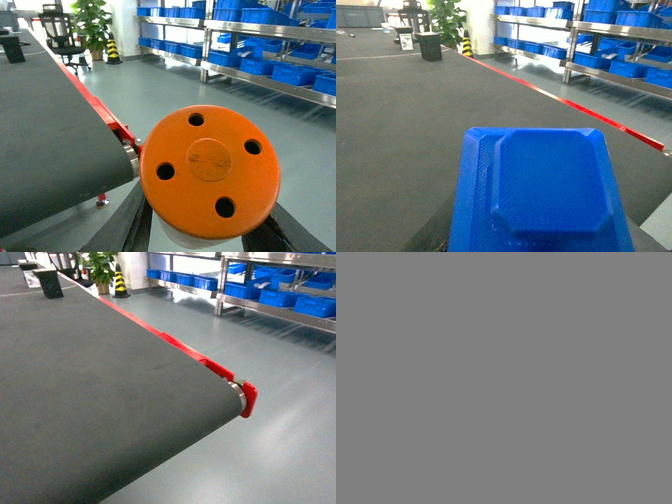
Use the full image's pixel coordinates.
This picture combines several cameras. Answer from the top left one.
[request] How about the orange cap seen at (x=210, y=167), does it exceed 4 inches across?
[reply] no
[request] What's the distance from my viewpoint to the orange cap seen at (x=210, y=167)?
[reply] The depth is 6.5 centimeters.
